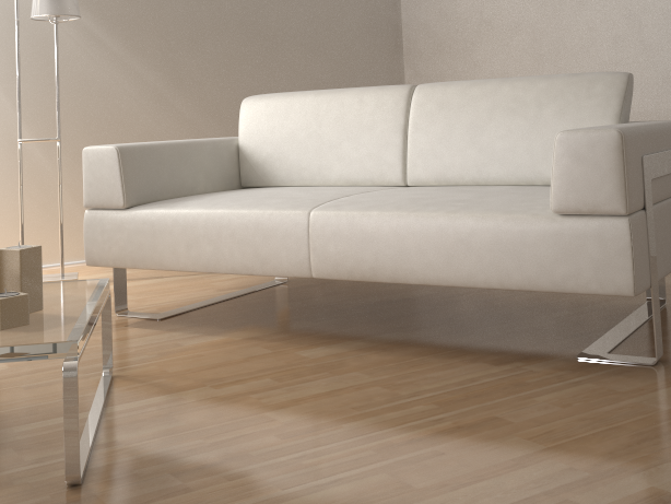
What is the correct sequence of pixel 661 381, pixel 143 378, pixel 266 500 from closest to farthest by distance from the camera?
1. pixel 266 500
2. pixel 661 381
3. pixel 143 378

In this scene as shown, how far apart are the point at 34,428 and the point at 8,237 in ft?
8.23

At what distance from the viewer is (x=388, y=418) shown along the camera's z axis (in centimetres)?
212

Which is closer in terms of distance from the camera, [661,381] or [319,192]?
[661,381]

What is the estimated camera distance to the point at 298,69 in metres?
5.26

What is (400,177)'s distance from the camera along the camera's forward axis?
10.6 feet

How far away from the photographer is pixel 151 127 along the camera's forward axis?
15.8 ft

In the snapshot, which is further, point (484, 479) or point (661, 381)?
point (661, 381)

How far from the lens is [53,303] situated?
7.15 ft

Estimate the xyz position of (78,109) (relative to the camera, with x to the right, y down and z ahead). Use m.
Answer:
(-1.25, -0.68, 4.58)

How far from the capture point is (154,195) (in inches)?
125

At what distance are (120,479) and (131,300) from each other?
1.84 metres

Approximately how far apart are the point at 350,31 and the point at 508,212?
3.24m

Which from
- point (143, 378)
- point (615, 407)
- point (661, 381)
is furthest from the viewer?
point (143, 378)

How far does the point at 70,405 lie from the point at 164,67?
3282 millimetres

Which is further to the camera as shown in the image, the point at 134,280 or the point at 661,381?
the point at 134,280

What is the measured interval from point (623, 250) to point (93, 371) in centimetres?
138

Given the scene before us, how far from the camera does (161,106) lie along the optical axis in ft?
15.8

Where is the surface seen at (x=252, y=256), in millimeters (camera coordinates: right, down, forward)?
(-239, 10, 2826)

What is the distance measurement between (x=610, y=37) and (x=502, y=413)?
9.11 feet

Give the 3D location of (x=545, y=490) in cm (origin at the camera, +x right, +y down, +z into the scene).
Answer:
(35, 38, 170)

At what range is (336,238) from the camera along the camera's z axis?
267 cm

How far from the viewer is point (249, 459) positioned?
1908 mm
